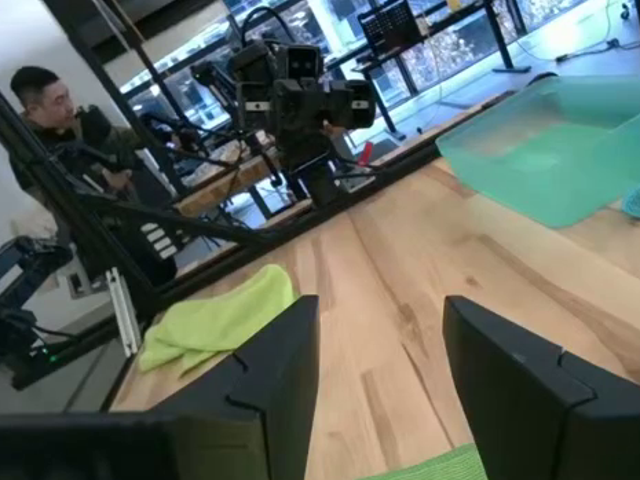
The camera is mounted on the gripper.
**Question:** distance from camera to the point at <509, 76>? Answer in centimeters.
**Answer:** Roughly 436.5 cm

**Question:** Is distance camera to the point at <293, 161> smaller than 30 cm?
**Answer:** No

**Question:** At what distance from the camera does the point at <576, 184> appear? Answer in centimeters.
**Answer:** Roughly 38.3 cm

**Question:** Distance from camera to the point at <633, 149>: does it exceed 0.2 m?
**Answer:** Yes

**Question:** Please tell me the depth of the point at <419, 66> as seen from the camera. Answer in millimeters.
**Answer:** Roughly 4557 mm

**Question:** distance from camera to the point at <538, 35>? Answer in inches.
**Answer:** Roughly 176.5 in

